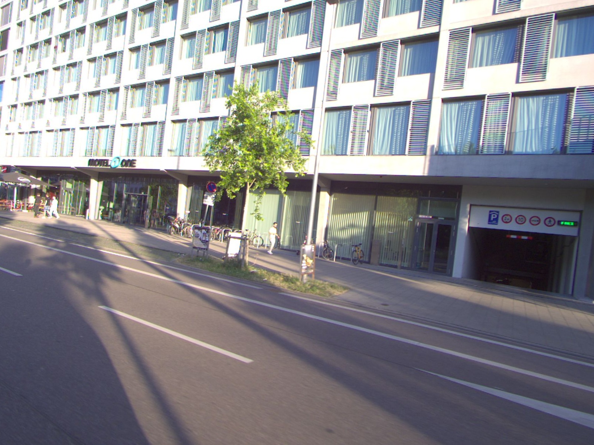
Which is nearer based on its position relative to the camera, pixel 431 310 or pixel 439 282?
pixel 431 310

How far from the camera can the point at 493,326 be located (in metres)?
8.79

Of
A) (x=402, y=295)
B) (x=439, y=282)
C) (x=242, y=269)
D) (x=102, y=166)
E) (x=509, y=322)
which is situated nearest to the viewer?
(x=509, y=322)

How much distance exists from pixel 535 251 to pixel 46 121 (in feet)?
147

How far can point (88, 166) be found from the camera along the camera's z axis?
29311 millimetres

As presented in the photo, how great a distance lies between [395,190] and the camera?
19.1 meters

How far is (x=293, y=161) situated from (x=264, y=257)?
5.51 meters

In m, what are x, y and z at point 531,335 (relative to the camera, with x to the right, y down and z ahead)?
(5.23, 2.43, 8.38)

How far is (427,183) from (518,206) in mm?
3880

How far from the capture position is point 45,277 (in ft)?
24.9

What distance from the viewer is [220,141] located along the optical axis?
12935mm

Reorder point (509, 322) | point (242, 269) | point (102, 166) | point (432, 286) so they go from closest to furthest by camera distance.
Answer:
point (509, 322)
point (242, 269)
point (432, 286)
point (102, 166)

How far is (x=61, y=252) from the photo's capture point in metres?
12.0

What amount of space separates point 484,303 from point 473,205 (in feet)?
24.3

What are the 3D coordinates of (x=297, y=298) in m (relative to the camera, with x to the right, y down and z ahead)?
(0.01, 1.91, 9.55)

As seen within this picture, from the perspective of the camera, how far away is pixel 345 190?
67.1 feet

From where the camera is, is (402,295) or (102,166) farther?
(102,166)

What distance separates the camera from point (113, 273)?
30.4 ft

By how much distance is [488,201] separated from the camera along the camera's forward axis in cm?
1694

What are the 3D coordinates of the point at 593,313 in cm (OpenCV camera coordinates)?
(914, 272, 1167)

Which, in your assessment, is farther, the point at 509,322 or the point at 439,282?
the point at 439,282

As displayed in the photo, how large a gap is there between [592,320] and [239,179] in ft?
38.0

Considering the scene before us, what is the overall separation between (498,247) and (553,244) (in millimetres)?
7557
